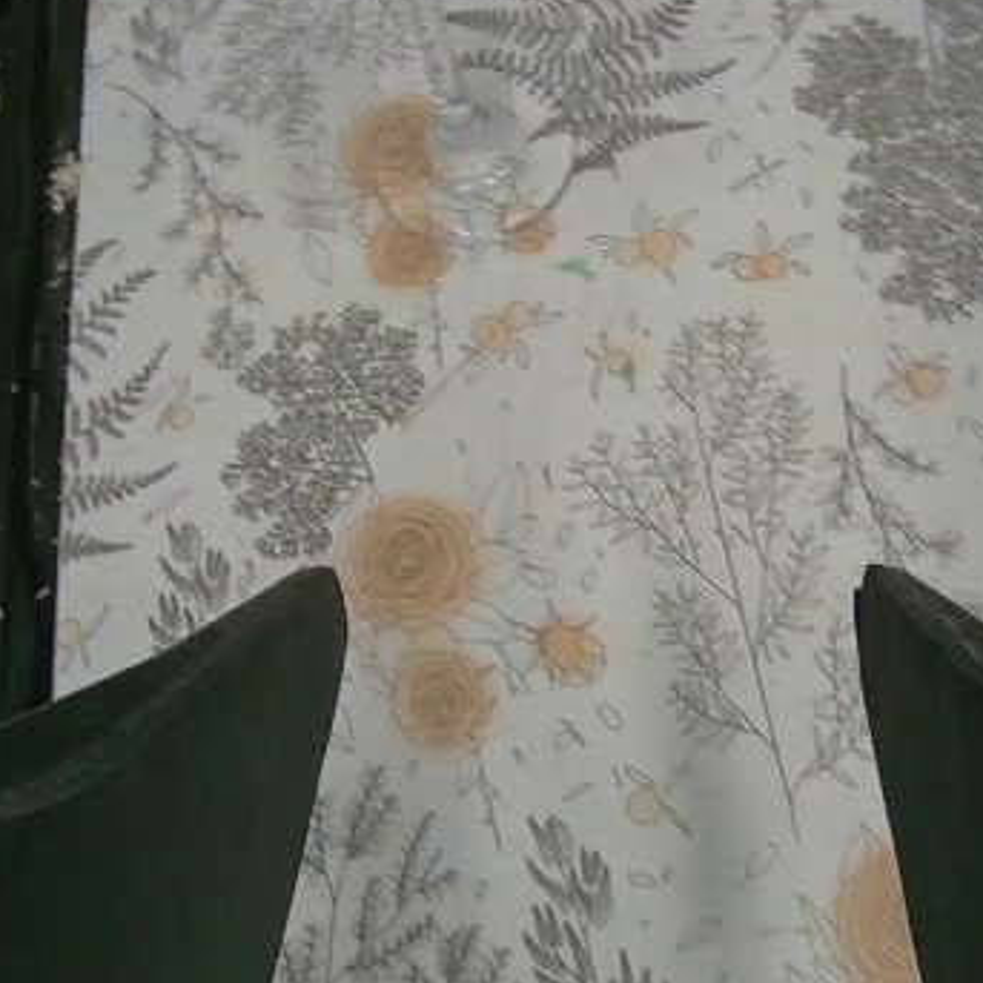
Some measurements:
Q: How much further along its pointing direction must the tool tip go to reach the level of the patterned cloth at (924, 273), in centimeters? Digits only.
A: 19.0
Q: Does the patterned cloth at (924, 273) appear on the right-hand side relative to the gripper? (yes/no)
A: yes
